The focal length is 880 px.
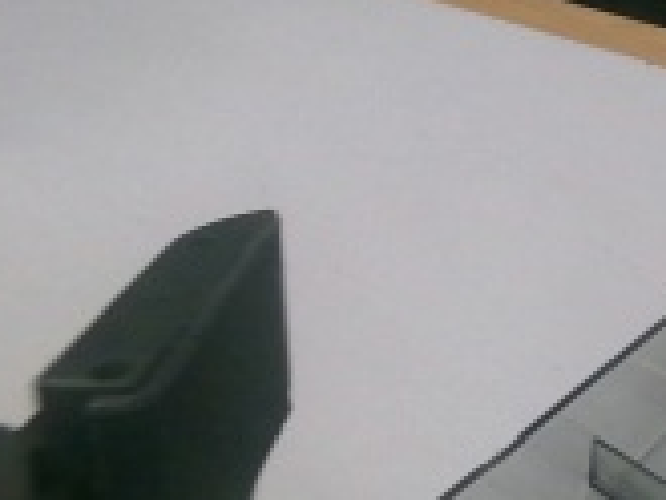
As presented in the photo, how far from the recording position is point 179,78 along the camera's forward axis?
0.47 m

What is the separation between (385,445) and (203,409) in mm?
174

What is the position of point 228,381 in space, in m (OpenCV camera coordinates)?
(-0.009, 0.012, 0.082)

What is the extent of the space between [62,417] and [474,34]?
1.515ft

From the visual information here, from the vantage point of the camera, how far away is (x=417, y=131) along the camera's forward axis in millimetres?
403

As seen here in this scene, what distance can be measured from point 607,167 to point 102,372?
323 millimetres

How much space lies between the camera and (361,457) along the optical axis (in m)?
0.24

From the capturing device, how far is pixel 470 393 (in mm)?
258

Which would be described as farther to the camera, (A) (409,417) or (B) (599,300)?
(B) (599,300)

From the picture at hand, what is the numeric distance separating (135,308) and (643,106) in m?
0.38

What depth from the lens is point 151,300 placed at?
82mm

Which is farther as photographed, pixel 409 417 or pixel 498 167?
pixel 498 167

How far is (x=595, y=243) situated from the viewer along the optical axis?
0.32m

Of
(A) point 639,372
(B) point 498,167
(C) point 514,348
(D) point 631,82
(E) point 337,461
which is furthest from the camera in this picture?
(D) point 631,82

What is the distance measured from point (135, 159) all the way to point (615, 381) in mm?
260

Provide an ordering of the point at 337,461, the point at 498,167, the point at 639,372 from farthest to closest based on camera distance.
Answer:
1. the point at 498,167
2. the point at 337,461
3. the point at 639,372

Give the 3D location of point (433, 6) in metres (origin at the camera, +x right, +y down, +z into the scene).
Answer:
(0.065, -0.154, 0.546)

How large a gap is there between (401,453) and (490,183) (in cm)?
15.1

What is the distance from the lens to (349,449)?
0.803 feet

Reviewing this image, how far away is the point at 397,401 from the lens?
0.848 ft

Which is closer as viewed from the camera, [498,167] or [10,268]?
[10,268]

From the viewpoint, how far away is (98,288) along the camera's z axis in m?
0.32

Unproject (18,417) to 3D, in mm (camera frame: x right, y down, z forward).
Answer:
(-88, 47, 270)
